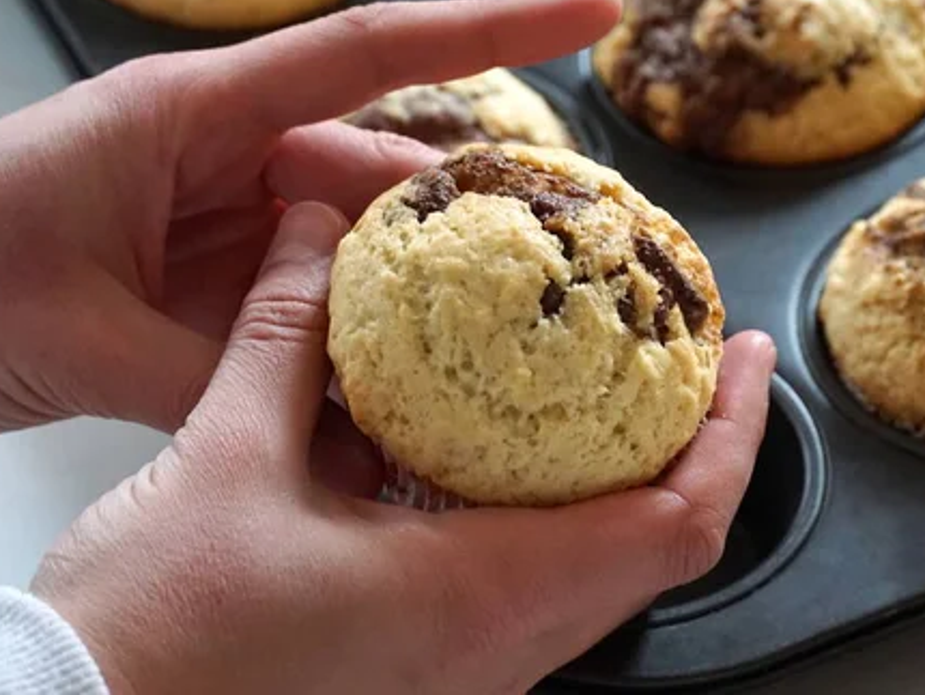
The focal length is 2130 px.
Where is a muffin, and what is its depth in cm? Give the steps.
Pixel: (523, 330)
Endpoints: (334, 278), (713, 381)
Span in the image = √((713 − 334)² + (381 − 278)²) = 393 px
Real span ≈ 6.5 cm
Depth = focal length × real span ÷ span in the image = 2130 × 6.5 ÷ 393 = 35.2 cm
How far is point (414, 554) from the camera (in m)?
0.337
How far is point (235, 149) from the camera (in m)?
0.412
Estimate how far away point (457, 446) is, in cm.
34.9
